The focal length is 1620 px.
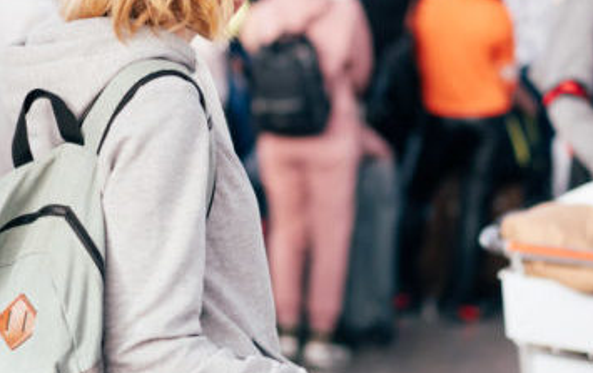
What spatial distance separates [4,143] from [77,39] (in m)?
3.21

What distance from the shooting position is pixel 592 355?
369 cm

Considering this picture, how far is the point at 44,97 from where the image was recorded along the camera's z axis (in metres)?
1.77

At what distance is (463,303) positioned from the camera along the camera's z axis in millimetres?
7467

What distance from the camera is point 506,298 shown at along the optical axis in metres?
3.68

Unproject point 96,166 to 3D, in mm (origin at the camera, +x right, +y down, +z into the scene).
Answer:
(-209, -21, 1684)

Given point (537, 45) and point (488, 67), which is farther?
point (537, 45)

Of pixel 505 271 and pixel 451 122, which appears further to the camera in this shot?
pixel 451 122

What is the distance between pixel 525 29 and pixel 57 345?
7.20 metres

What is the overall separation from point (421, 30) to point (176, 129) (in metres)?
5.55

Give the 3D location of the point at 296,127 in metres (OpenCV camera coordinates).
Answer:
(0.00, -0.23, 6.26)

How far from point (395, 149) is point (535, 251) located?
3867 mm

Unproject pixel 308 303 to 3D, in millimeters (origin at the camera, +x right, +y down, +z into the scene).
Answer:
(48, 480, 6634)

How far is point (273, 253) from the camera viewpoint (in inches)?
257

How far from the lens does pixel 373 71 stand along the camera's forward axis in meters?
7.43

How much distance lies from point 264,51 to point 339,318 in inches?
52.1

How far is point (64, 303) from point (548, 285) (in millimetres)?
2108

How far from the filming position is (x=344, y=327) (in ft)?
22.8

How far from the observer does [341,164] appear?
643 cm

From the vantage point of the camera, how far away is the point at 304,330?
265 inches

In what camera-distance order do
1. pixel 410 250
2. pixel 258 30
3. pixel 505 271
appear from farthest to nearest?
1. pixel 410 250
2. pixel 258 30
3. pixel 505 271

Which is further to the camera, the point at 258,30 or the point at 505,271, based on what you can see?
the point at 258,30

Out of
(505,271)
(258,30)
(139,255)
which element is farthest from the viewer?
(258,30)
